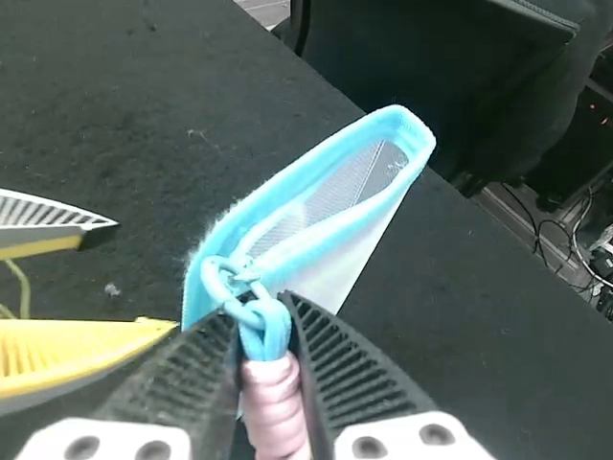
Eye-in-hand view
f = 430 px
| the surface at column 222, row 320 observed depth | 114 mm |
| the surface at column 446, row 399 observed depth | 344 mm |
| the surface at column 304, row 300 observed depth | 125 mm |
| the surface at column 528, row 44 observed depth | 530 mm |
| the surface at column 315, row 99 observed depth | 497 mm |
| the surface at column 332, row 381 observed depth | 94 mm |
